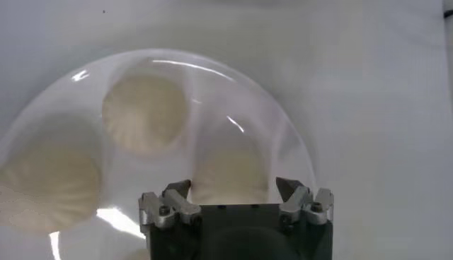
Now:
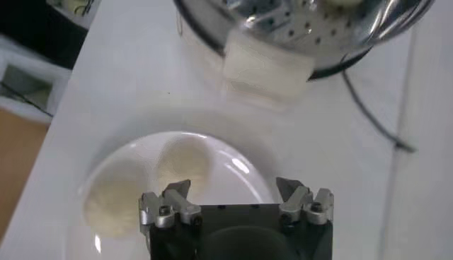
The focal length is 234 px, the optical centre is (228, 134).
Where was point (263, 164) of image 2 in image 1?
[263, 80]
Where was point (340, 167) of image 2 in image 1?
[371, 60]
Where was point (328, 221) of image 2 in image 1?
on the gripper
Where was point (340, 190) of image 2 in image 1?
[379, 91]
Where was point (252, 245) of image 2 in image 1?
on the gripper
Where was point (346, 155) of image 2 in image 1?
[375, 43]
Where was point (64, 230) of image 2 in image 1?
out of view
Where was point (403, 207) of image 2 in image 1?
out of view
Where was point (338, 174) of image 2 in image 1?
[371, 70]
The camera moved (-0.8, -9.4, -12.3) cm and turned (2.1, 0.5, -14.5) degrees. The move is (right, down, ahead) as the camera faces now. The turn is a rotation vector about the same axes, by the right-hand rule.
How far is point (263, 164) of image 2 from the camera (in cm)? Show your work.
Match in image 1: (263, 80)
Lens distortion: small
Without the rotation = (263, 80) rotated by (-2.1, -0.5, 14.5) degrees = (272, 99)
Parallax in y = 99 - 164 = -65 px
Pixels from centre = 99 - 134 = -35 px
Depth = (focal length * move down - pixels from centre * move ahead) / parallax = (234 * (-9.4) - (-35) * (-12.3)) / (-65) = (-2199.6 - 430.5) / (-65) = -2630.1 / (-65) = 40.5 cm
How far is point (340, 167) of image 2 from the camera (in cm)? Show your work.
Match in image 1: (371, 60)
Lens distortion: small
Without the rotation = (371, 60) rotated by (-2.1, -0.5, 14.5) degrees = (380, 107)
Parallax in y = 107 - 167 = -60 px
Pixels from centre = 107 - 134 = -27 px
Depth = (focal length * move down - pixels from centre * move ahead) / parallax = (234 * (-9.4) - (-27) * (-12.3)) / (-60) = (-2199.6 - 332.1) / (-60) = -2531.7 / (-60) = 42.2 cm
